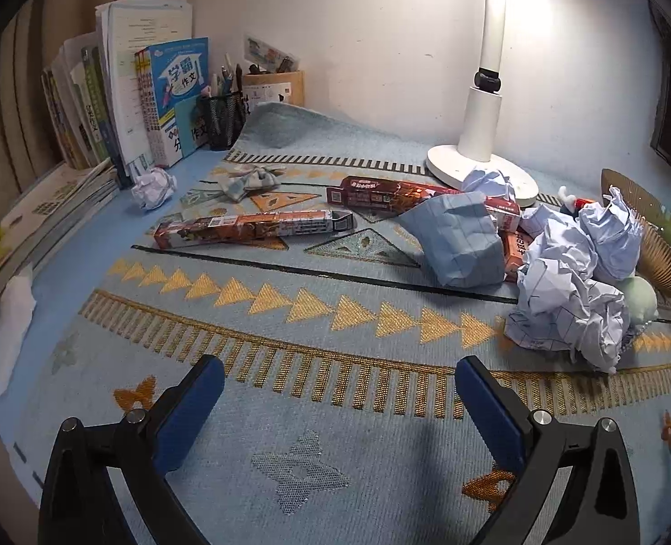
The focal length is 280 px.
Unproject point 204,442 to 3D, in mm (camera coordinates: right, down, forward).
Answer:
(-66, 85, 109)

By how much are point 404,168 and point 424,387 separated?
27.5cm

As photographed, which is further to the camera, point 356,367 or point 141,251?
point 141,251

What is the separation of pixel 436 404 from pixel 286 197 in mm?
230

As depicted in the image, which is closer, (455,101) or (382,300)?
(382,300)

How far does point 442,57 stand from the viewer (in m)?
0.300

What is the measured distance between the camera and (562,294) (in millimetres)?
112

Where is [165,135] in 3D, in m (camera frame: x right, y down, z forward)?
(-0.263, -0.213, 0.331)

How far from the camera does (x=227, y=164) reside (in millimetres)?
344

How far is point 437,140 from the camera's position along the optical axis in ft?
1.296

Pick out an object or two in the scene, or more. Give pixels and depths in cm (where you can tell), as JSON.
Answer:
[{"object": "white tissue", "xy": [12, 323]}, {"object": "mesh pen holder", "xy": [220, 117]}, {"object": "folded blue paper", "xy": [458, 242], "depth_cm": 15.8}]

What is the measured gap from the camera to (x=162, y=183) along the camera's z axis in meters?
0.264

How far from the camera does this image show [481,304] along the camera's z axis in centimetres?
17.1

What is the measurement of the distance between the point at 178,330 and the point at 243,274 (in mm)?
63

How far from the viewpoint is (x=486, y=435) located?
0.239ft

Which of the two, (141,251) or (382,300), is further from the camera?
(141,251)

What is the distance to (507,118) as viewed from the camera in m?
0.332

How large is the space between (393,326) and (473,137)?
0.297 metres
